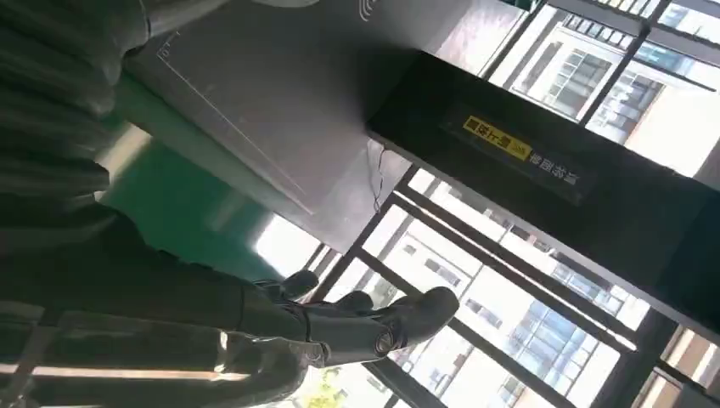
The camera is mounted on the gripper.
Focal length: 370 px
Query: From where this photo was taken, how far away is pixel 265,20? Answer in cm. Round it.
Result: 28 cm
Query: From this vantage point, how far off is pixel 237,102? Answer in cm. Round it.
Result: 31 cm
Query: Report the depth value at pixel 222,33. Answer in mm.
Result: 256 mm
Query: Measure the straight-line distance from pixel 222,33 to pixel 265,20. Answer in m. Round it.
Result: 0.04 m
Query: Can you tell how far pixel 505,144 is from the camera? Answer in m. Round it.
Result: 0.45 m
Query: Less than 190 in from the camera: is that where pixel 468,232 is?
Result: yes
